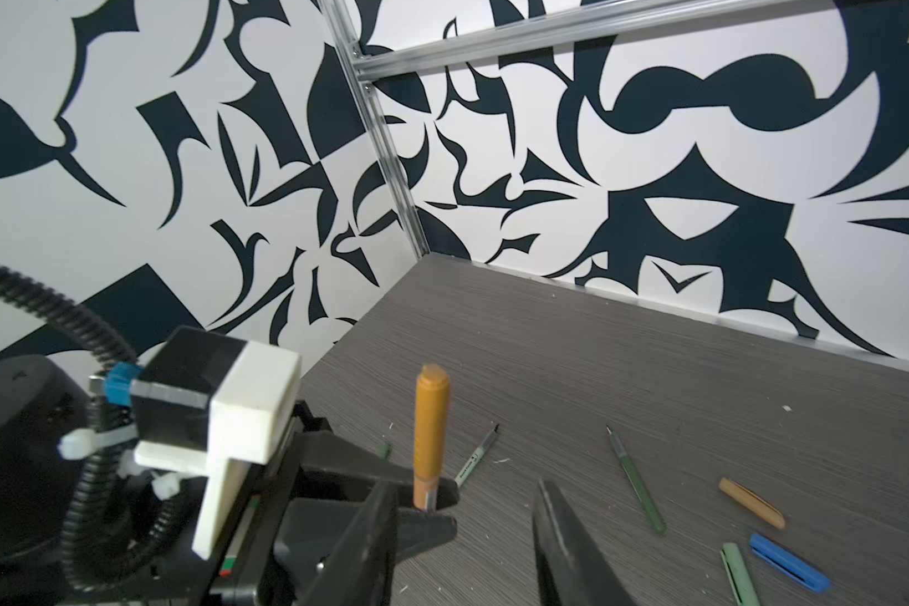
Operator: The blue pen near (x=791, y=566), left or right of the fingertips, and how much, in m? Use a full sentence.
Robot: The side offset from the fingertips to the blue pen near (x=791, y=566) works out to 0.305m to the right.
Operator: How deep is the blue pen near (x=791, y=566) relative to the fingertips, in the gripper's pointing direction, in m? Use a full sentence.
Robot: The axial distance from the jaws to the blue pen near (x=791, y=566) is 0.134m.
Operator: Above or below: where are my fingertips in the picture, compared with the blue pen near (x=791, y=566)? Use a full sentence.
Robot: The fingertips appear above the blue pen near (x=791, y=566) in the picture.
